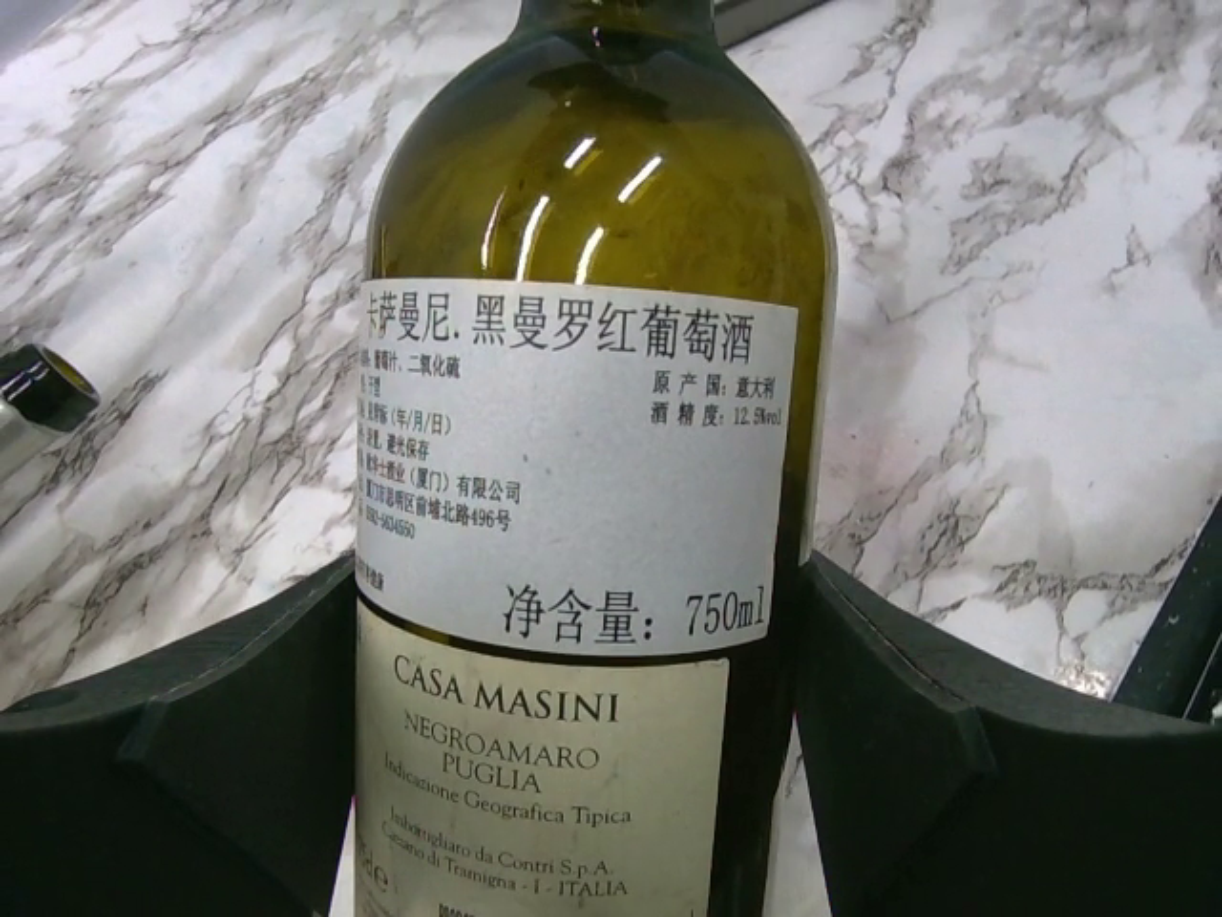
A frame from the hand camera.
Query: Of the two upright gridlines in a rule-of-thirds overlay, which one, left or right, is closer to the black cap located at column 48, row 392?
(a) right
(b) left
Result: (b) left
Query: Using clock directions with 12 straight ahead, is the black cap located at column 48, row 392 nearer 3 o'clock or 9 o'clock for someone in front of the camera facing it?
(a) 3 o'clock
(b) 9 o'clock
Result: (a) 3 o'clock
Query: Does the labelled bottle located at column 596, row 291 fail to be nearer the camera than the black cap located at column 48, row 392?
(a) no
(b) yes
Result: (a) no
